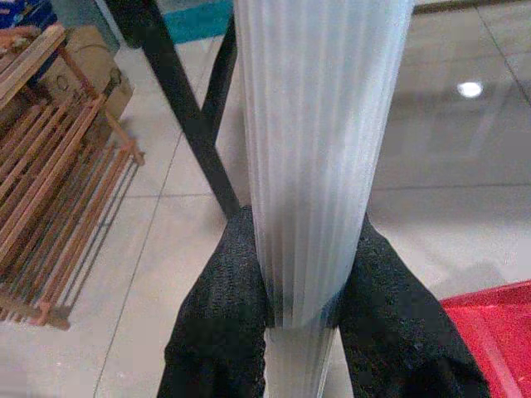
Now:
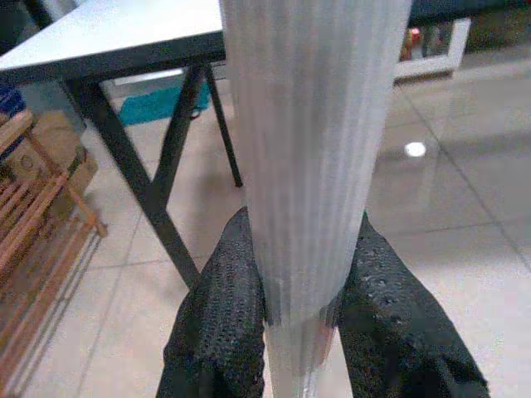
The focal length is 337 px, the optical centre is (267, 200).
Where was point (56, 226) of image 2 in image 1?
[94, 152]
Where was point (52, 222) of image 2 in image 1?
[90, 147]
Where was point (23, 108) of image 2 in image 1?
[54, 20]
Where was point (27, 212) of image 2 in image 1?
[66, 137]
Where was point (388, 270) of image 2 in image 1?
on the gripper
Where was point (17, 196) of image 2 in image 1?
[54, 119]
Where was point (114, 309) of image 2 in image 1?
[153, 237]
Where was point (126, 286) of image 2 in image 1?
[164, 216]
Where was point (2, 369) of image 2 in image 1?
[55, 283]
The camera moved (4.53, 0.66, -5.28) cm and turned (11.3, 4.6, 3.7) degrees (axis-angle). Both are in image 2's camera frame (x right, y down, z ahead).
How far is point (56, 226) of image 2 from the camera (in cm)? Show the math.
Same point in image 1: (94, 152)
Lens distortion: small
Corrected for the turn = (94, 152) rotated by (-11.3, -4.6, -3.7) degrees = (59, 231)
Parallax in y = 231 − 226 = 5 px, too small to triangulate
Depth by eye ≈ 114.2 cm
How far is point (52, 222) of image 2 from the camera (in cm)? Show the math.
Same point in image 1: (90, 147)
Lens distortion: small
Corrected for the turn = (90, 147) rotated by (-11.3, -4.6, -3.7) degrees = (54, 226)
Parallax in y = 226 − 222 = 4 px, too small to triangulate
Depth by eye ≈ 112.2 cm
